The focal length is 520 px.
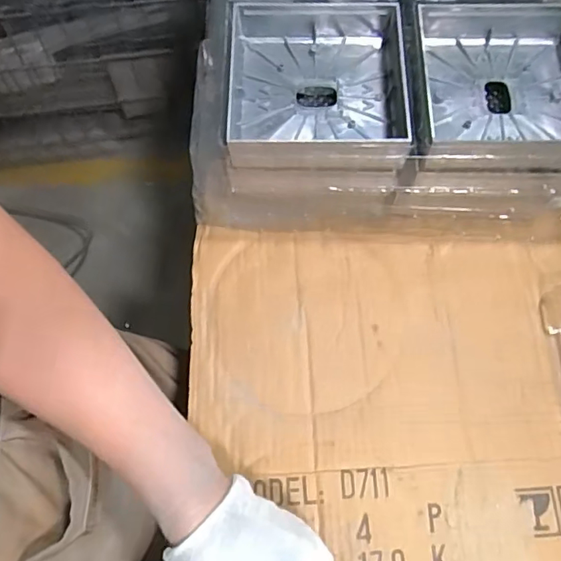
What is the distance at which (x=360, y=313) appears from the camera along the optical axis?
0.445m

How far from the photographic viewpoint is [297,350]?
44.0 cm

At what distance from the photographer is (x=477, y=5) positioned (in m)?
0.436

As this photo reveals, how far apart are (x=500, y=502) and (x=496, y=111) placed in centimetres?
31.0

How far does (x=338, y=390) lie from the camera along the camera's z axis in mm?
425

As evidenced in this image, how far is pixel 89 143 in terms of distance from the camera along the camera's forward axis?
4.598 ft

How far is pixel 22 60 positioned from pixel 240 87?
0.874 meters

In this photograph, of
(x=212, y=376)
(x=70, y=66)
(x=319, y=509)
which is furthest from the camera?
(x=70, y=66)

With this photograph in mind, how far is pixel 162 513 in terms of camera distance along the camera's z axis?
29.5 centimetres

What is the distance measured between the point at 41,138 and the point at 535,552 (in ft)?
4.626

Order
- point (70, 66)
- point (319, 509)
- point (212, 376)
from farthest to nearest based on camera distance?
point (70, 66)
point (212, 376)
point (319, 509)

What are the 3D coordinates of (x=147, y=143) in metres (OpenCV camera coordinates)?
(-0.342, -0.355, 1.376)

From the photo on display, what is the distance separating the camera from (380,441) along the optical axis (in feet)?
1.329

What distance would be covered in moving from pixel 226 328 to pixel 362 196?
160 millimetres

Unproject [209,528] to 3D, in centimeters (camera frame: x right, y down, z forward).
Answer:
(-3.9, 13.6, 28.9)

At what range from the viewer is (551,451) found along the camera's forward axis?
15.68 inches

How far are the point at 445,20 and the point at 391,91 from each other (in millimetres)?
83

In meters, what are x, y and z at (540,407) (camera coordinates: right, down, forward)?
(0.210, 0.103, 0.413)

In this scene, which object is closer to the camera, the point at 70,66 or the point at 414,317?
the point at 414,317

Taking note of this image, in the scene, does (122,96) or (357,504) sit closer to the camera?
(357,504)

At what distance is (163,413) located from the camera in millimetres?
317

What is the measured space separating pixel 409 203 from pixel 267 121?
137 mm

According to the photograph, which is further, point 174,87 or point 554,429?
point 174,87
